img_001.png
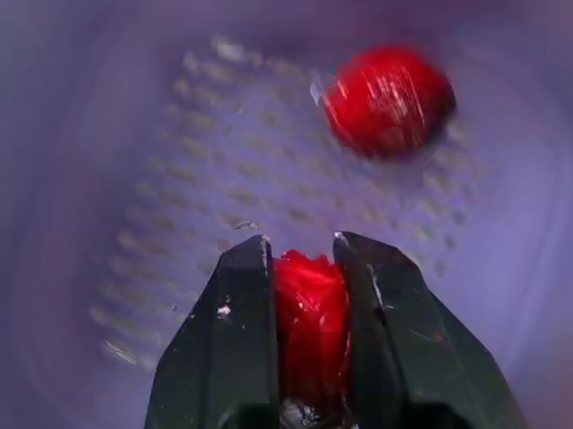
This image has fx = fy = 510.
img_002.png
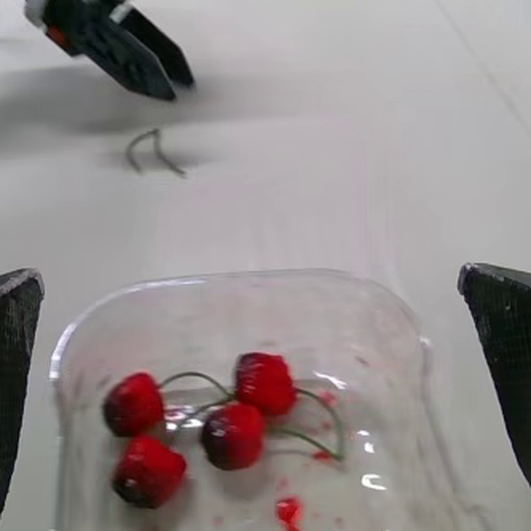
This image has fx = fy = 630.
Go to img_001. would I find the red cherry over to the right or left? right
